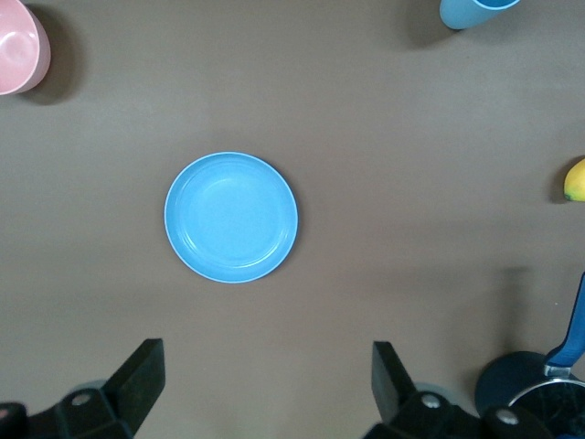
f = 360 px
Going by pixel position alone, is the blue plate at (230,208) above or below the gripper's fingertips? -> Above.
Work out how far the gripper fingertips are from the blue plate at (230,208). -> 398 mm.
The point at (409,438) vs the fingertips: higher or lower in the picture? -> Lower.
